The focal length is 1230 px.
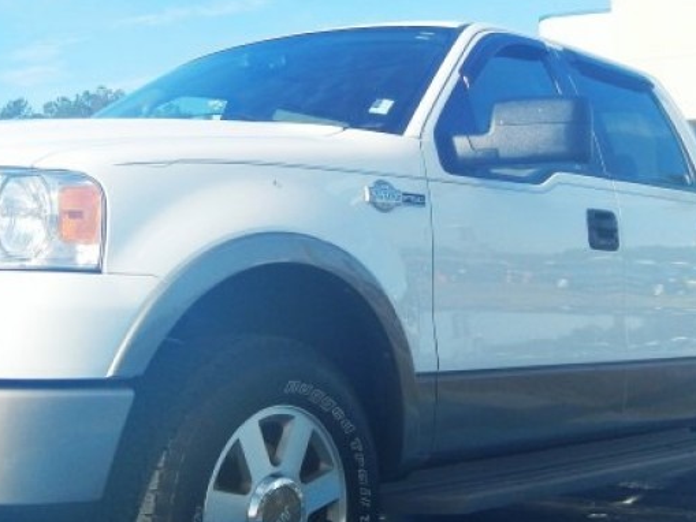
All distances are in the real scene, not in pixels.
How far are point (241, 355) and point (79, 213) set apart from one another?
1.79 feet

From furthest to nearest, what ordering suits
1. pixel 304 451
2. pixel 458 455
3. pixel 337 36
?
pixel 337 36 → pixel 458 455 → pixel 304 451

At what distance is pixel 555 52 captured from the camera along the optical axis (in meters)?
4.88

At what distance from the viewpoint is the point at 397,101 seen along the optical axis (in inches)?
157

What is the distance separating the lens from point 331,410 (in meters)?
3.25

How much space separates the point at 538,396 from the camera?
406 cm

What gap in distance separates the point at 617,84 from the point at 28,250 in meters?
3.31

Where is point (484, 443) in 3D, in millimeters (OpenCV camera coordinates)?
(416, 558, 3901)

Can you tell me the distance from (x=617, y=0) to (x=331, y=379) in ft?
116

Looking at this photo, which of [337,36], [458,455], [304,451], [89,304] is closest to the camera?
[89,304]

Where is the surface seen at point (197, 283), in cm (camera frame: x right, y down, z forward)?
(-36, 5, 291)

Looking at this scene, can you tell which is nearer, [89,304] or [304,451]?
[89,304]

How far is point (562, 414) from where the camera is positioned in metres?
4.21

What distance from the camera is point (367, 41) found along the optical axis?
176 inches

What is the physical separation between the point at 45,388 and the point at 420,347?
1.28 metres

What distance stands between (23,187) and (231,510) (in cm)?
92

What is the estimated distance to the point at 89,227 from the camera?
2780mm

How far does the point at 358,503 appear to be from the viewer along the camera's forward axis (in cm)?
333

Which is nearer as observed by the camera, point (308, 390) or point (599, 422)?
point (308, 390)

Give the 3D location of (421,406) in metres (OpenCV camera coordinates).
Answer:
(0.21, 0.41, 3.59)

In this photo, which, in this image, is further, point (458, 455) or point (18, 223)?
point (458, 455)

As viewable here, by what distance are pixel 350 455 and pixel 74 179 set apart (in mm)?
1073

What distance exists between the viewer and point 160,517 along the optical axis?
2778 mm
